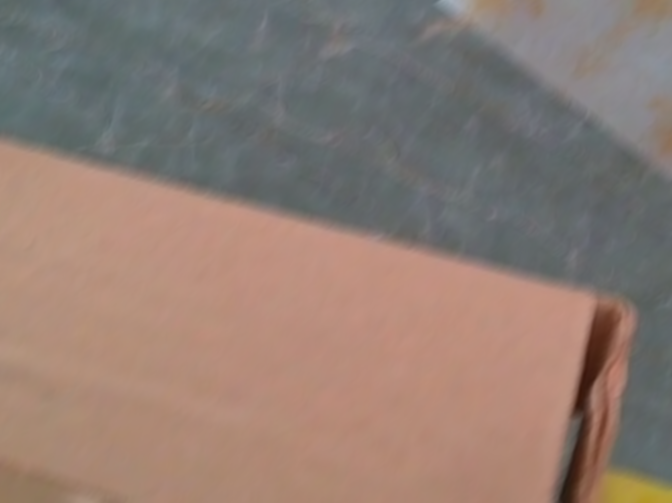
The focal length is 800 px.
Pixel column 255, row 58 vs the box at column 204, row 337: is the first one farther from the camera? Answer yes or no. yes
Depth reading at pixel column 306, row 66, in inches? 15.9 inches
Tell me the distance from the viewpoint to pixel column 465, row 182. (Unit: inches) 16.1 inches
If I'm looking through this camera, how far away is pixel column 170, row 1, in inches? 15.4 inches
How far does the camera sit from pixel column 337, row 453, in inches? 2.5 inches
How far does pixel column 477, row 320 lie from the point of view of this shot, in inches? 2.7 inches
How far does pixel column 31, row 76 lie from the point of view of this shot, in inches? 13.6 inches
